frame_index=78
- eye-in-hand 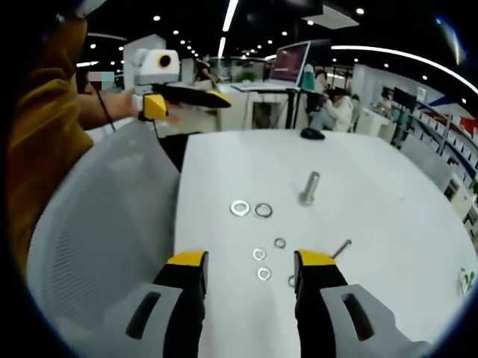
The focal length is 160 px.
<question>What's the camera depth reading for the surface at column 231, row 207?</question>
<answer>27.6 centimeters</answer>
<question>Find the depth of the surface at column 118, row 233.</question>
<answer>15.1 centimeters</answer>
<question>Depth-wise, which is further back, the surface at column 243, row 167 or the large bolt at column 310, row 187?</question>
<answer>the surface at column 243, row 167</answer>
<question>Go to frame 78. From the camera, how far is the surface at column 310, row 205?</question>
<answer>28.2 centimeters</answer>
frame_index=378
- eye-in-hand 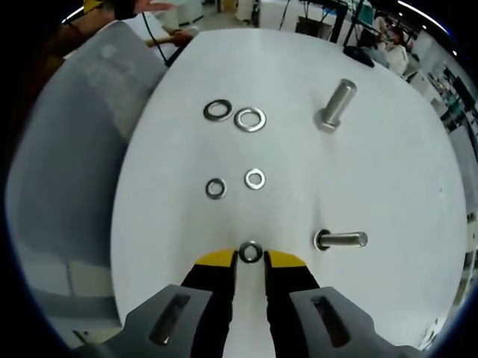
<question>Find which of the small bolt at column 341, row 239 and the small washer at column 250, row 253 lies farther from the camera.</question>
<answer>the small washer</answer>
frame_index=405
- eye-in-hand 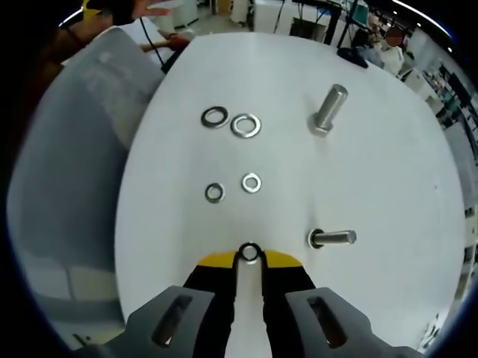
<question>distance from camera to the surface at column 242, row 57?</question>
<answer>23.5 centimeters</answer>
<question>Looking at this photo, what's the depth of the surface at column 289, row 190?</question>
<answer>14.7 centimeters</answer>
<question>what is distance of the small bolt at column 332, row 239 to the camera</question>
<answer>9.9 centimeters</answer>
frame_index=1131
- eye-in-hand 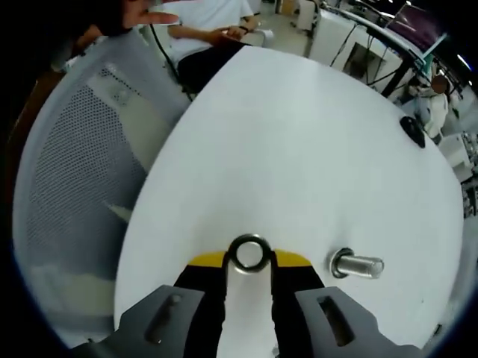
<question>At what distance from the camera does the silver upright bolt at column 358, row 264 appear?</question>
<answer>9.3 centimeters</answer>
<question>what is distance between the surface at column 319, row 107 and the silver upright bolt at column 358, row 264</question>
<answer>21.7 centimeters</answer>
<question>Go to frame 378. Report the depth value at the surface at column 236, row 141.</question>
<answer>15.3 centimeters</answer>
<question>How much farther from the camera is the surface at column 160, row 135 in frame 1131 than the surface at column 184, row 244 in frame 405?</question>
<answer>6.5 centimeters</answer>
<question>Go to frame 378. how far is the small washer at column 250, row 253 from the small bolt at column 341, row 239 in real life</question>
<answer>7.1 centimeters</answer>
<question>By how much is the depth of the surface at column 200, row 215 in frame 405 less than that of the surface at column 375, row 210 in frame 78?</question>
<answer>13.1 centimeters</answer>
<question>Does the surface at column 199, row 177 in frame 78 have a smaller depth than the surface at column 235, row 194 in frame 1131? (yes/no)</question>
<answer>no</answer>
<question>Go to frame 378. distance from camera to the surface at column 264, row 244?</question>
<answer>12.2 centimeters</answer>
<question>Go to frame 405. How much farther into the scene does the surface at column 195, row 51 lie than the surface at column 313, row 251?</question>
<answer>12.8 centimeters</answer>
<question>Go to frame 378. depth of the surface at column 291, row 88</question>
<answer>18.3 centimeters</answer>
